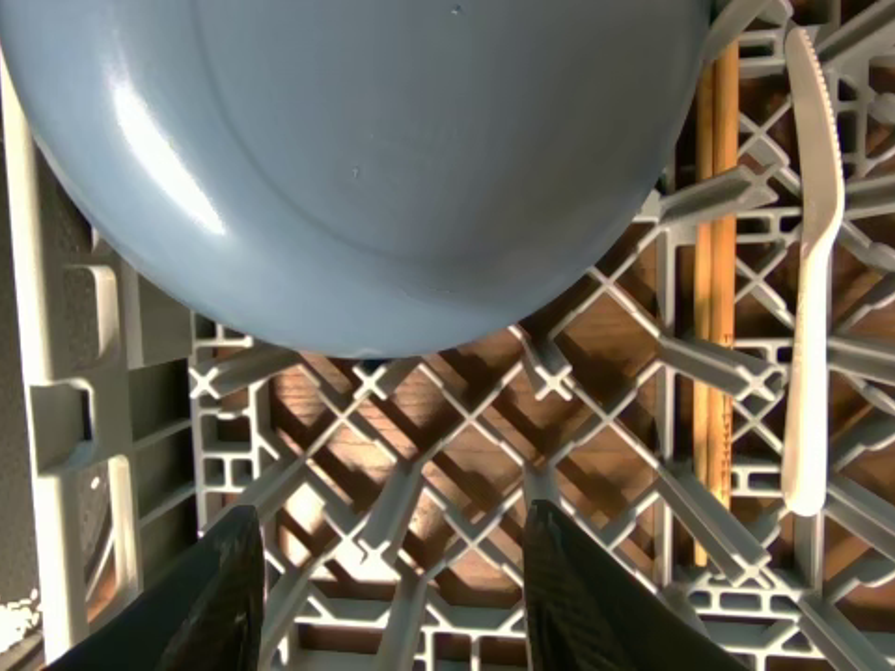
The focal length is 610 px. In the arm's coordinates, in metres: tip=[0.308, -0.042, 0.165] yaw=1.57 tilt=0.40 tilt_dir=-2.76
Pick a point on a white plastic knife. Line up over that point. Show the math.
White plastic knife: at (804, 440)
Going straight down, the gripper lands at: (454, 393)
Offset right in the image ~ 0.126 m
Offset up in the image ~ -0.011 m
Image right, in the arm's axes = (cos(yaw), sin(yaw)) = (cos(1.57), sin(1.57)) = (0.001, 1.000)
Image up, in the arm's axes = (-sin(yaw), cos(yaw)) = (-1.000, 0.001)
Move = offset right * image right + offset up * image up = 0.126 * (0.001, 1.000) + (-0.011) * (-1.000, 0.001) = (0.011, 0.126) m
Goal = tip + move = (0.308, -0.042) + (0.011, 0.126) = (0.319, 0.084) m
Length of the move = sqrt(0.011**2 + 0.126**2) = 0.126 m
Lined up before moving (within 0.02 m)? 0.126 >= 0.02, so no
